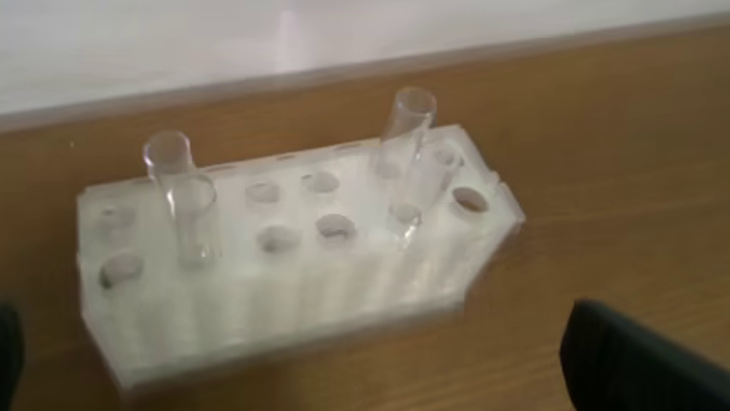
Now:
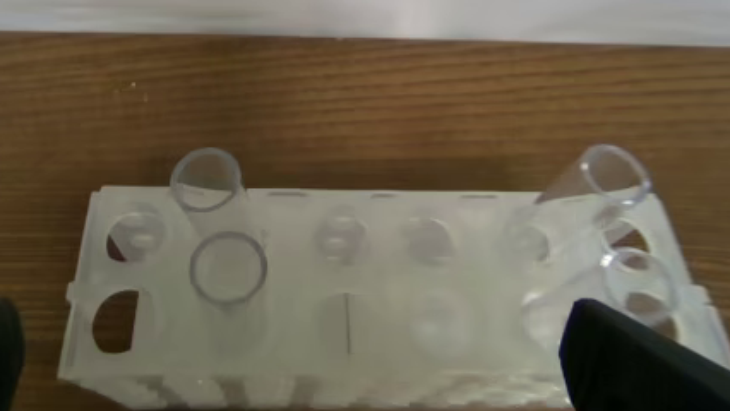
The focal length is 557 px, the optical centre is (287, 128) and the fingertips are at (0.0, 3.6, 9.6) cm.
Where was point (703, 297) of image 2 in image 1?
[497, 178]
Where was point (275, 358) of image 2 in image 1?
[231, 274]
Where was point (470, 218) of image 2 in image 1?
[345, 162]
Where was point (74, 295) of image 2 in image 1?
[81, 261]
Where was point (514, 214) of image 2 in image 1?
[373, 153]
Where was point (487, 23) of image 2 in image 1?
[342, 51]
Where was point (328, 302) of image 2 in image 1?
[260, 234]
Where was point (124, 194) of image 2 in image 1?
[101, 192]
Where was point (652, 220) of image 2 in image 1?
[462, 142]
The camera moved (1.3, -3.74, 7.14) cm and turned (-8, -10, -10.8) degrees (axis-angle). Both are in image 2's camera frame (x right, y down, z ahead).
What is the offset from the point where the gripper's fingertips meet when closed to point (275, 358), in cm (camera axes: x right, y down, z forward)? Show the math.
In image 1: (231, 274)
Lens distortion: small
Corrected for the turn = (231, 274) rotated by (8, 10, 10.8) degrees = (310, 189)
Disparity in y = 189 - 358 = -169 px
Pixels from centre = 189 - 128 = 61 px
Depth = (focal length * move down - pixels from centre * move ahead) / disparity = (557 * (-3.74) - 61 * 7.14) / (-169) = (-2083.18 - 435.54) / (-169) = -2518.72 / (-169) = 14.9 cm
Right of the camera = (x - centre x) * depth / focal length = (275 - 287) * 14.9 / 557 = -0.3 cm
Down from the camera = (y - centre y) * depth / focal length = (358 - 128) * 14.9 / 557 = 6.2 cm
Offset = (right, down, depth) - fingertips = (-0.3, 6.2, 14.9) - (0.0, 3.6, 9.6) = (-0.3, 2.6, 5.3) cm
Between the fingers? no
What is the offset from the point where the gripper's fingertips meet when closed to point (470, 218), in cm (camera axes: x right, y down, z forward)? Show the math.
In image 1: (345, 162)
Lens distortion: small
Corrected for the turn = (345, 162) rotated by (8, 10, 10.8) degrees = (445, 104)
Disparity in y = 104 - 218 = -114 px
Pixels from centre = 104 - 128 = -24 px
Depth = (focal length * move down - pixels from centre * move ahead) / disparity = (557 * (-3.74) - (-24) * 7.14) / (-114) = (-2083.18 - (-171.36)) / (-114) = -1911.82 / (-114) = 16.8 cm
Right of the camera = (x - centre x) * depth / focal length = (470 - 287) * 16.8 / 557 = 5.5 cm
Down from the camera = (y - centre y) * depth / focal length = (218 - 128) * 16.8 / 557 = 2.7 cm
Offset = (right, down, depth) - fingertips = (5.5, 2.7, 16.8) - (0.0, 3.6, 9.6) = (5.5, -0.9, 7.2) cm
Between the fingers? no
